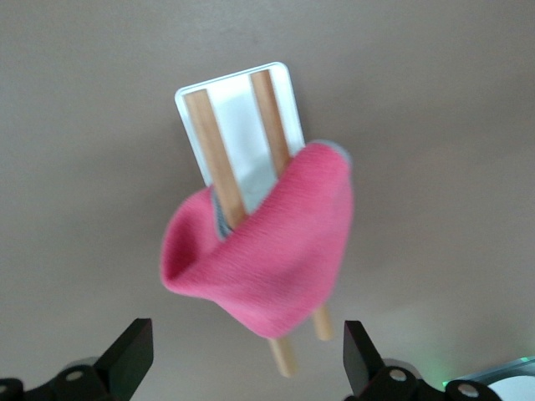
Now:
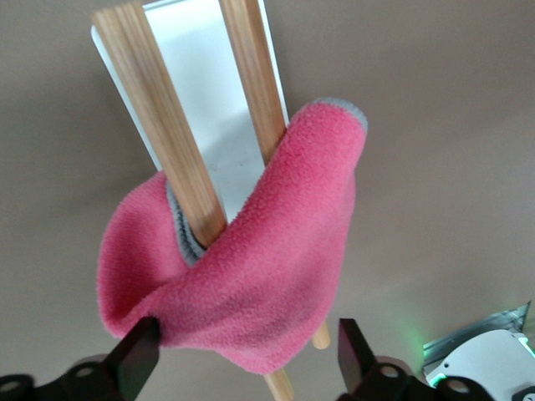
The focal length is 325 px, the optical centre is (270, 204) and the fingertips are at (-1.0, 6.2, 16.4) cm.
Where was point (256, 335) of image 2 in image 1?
[264, 297]
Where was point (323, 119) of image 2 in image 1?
[314, 153]
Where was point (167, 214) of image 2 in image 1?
[211, 212]
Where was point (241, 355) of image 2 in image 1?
[252, 314]
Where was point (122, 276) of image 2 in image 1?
[177, 253]
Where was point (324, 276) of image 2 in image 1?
[319, 268]
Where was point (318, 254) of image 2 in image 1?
[312, 248]
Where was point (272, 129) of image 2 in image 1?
[280, 158]
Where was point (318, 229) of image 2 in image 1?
[310, 226]
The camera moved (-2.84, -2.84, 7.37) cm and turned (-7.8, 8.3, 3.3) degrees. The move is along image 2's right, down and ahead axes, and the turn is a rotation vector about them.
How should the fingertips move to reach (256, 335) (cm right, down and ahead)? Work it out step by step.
Same point in image 1: (264, 297)
Lens distortion: small
Without the rotation = (264, 297) rotated by (7.8, -8.3, -3.3) degrees = (221, 253)
Shift in y = 253 - 335 = -82 px
Pixels from centre = 253 - 204 = 49 px
Depth = (focal length * move down - pixels from centre * move ahead) / shift = (325 * (-2.84) - 49 * 7.37) / (-82) = (-923 - 361.13) / (-82) = -1284.13 / (-82) = 15.7 cm
Right of the camera = (x - centre x) * depth / focal length = (256 - 270) * 15.7 / 325 = -0.7 cm
Down from the camera = (y - centre y) * depth / focal length = (335 - 204) * 15.7 / 325 = 6.3 cm
Offset = (right, down, depth) - fingertips = (-0.7, 6.3, 15.7) - (-1.0, 6.2, 16.4) = (0.3, 0.1, -0.7) cm
Between the fingers? yes
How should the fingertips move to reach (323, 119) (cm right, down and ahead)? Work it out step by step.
Same point in image 1: (314, 153)
Lens distortion: small
Without the rotation = (314, 153) rotated by (7.8, -8.3, -3.3) degrees = (263, 106)
Shift in x = 263 - 323 = -60 px
Pixels from centre = 263 - 270 = -7 px
Depth = (focal length * move right - pixels from centre * move ahead) / shift = (325 * (-2.84) - (-7) * 7.37) / (-60) = (-923 - (-51.59)) / (-60) = -871.41 / (-60) = 14.5 cm
Right of the camera = (x - centre x) * depth / focal length = (323 - 270) * 14.5 / 325 = 2.4 cm
Down from the camera = (y - centre y) * depth / focal length = (119 - 204) * 14.5 / 325 = -3.8 cm
Offset = (right, down, depth) - fingertips = (2.4, -3.8, 14.5) - (-1.0, 6.2, 16.4) = (3.4, -10.0, -1.9) cm
Between the fingers? no
